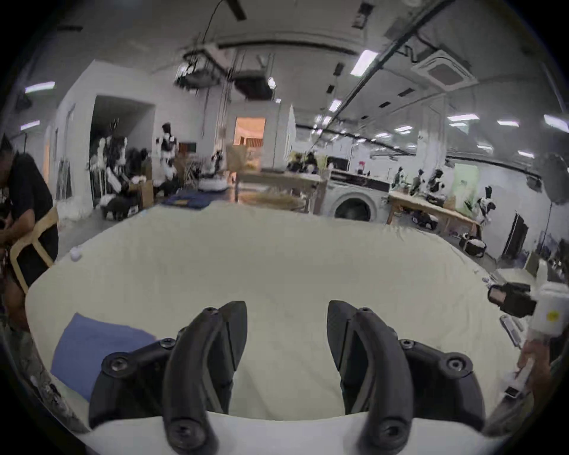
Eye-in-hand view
Q1. I want to know how far the point at x=176, y=303 is from the camera.
A1. Close to 0.27 m.

Q2. When you look at this photo, can you tell me which of the two, the point at x=299, y=367 or the point at x=351, y=178, is positioned farther away from the camera that took it?
A2. The point at x=351, y=178, by depth.

Q3. Report the depth value at the point at x=287, y=152.
A3. The camera is 6.31 m from the point at x=287, y=152.

Q4. Which lies at the greater depth: the point at x=238, y=201 or the point at x=184, y=102?
A4. That would be the point at x=184, y=102.

Q5. Tell me the distance from the viewpoint to the point at x=241, y=177.
A5. Approximately 1.53 m.

